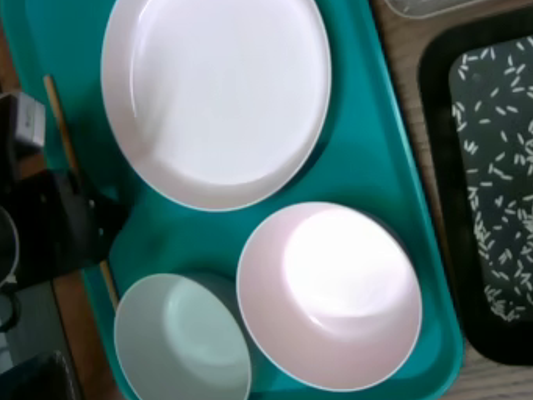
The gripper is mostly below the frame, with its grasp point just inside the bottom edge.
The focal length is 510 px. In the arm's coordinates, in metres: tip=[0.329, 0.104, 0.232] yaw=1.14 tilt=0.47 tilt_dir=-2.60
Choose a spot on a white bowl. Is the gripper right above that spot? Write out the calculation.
White bowl: pixel (329, 289)
Going straight down, the gripper lands at: (456, 192)
Gap right in the picture ≈ -0.081 m
Gap up in the picture ≈ -0.073 m
Picture right, in the arm's axes = (cos(yaw), sin(yaw)) = (cos(1.14), sin(1.14)) = (0.418, 0.909)
Picture up, in the arm's axes = (-sin(yaw), cos(yaw)) = (-0.909, 0.418)
Move = gap right × picture right + gap up × picture up = -0.081 × (0.418, 0.909) + (-0.073) × (-0.909, 0.418) = (0.032, -0.104) m
Goal = tip + move = (0.329, 0.104) + (0.032, -0.104) = (0.361, 0.000) m
Distance to move = √(0.032² + (-0.104)²) = 0.109 m
Lined up (within 0.02 m)? 0.109 ≥ 0.02, so no
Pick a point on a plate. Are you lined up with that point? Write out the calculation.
Plate: pixel (218, 50)
Going straight down, the gripper lands at: (456, 192)
Gap right in the picture ≈ -0.167 m
Gap up in the picture ≈ 0.091 m
Picture right, in the arm's axes = (cos(yaw), sin(yaw)) = (cos(1.14), sin(1.14)) = (0.418, 0.909)
Picture up, in the arm's axes = (-sin(yaw), cos(yaw)) = (-0.909, 0.418)
Move = gap right × picture right + gap up × picture up = -0.167 × (0.418, 0.909) + 0.091 × (-0.909, 0.418) = (-0.153, -0.114) m
Goal = tip + move = (0.329, 0.104) + (-0.153, -0.114) = (0.176, -0.010) m
Distance to move = √((-0.153)² + (-0.114)²) = 0.191 m
Lined up (within 0.02 m)? 0.191 ≥ 0.02, so no
